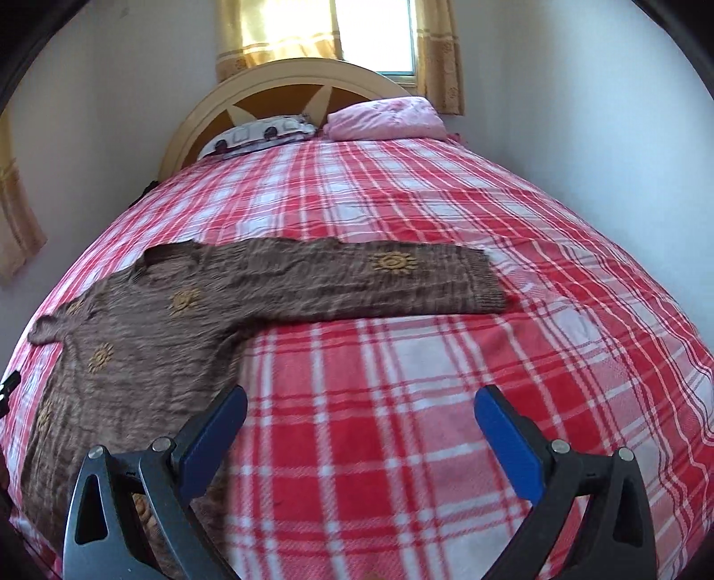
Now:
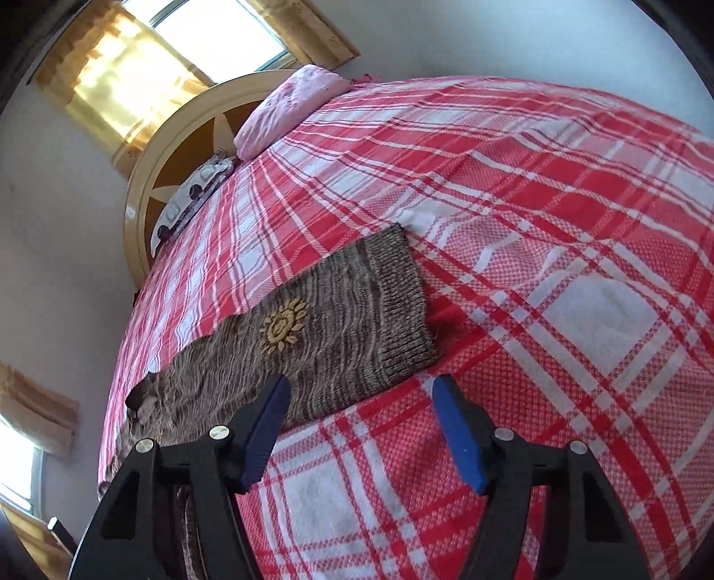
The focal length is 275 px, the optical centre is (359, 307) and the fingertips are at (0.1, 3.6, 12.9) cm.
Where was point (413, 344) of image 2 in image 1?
[496, 298]
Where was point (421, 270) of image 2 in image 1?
[493, 277]
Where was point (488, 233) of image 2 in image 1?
[532, 278]
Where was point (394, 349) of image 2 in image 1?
[486, 297]
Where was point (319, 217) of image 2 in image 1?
[420, 218]
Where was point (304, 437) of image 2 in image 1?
[418, 319]
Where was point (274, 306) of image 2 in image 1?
[382, 249]
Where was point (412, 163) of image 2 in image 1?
[492, 225]
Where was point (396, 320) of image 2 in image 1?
[484, 288]
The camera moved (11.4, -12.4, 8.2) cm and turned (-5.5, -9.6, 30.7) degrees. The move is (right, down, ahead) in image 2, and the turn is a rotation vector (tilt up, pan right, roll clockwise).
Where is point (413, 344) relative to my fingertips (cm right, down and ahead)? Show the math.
Same point in image 1: (496, 298)
Lens distortion: too large to triangulate
Depth by eye ~ 13.5 cm
Right of the camera = (x - centre x) * depth / focal length = (413 - 359) * 13.5 / 275 = 2.7 cm
Down from the camera = (y - centre y) * depth / focal length = (344 - 307) * 13.5 / 275 = 1.8 cm
Offset = (right, down, depth) - fingertips = (2.7, 1.8, 13.5) - (0.1, 3.6, 12.9) = (2.6, -1.8, 0.6) cm
Is that point where the fingertips would close? maybe
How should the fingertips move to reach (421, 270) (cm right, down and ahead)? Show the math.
Same point in image 1: (493, 277)
Lens distortion: too large to triangulate
Depth by eye ~ 17.7 cm
Right of the camera = (x - centre x) * depth / focal length = (421 - 359) * 17.7 / 275 = 4.0 cm
Down from the camera = (y - centre y) * depth / focal length = (270 - 307) * 17.7 / 275 = -2.4 cm
Offset = (right, down, depth) - fingertips = (4.0, -2.4, 17.7) - (0.1, 3.6, 12.9) = (3.9, -6.0, 4.8) cm
Is that point where the fingertips would close? no
